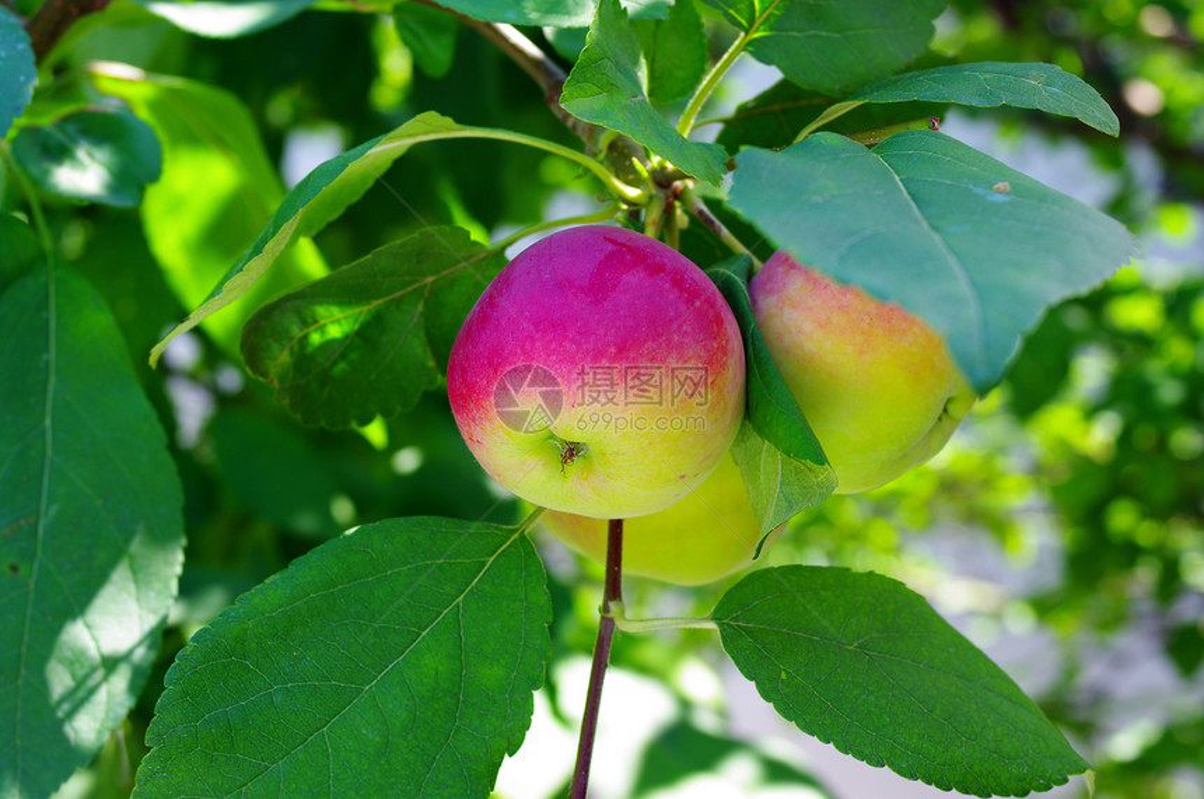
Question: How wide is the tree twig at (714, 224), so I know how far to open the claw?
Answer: About 3 millimeters.

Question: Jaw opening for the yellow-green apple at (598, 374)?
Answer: About 58 millimeters.

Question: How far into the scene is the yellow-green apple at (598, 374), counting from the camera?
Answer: About 292 millimeters.

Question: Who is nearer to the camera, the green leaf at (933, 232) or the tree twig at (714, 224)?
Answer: The green leaf.

